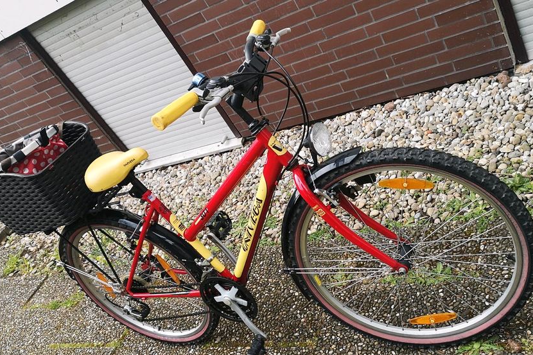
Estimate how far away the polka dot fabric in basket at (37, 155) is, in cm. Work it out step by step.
Edge pixels: (9, 172), (59, 135)
True size: about 32.4 cm
Apparent size = sqrt((59 - 9)^2 + (172 - 135)^2) = 62 px
Focal length: about 440 px
Distance = focal length * true size / apparent size = 440 * 32.4 / 62 = 229.9 cm
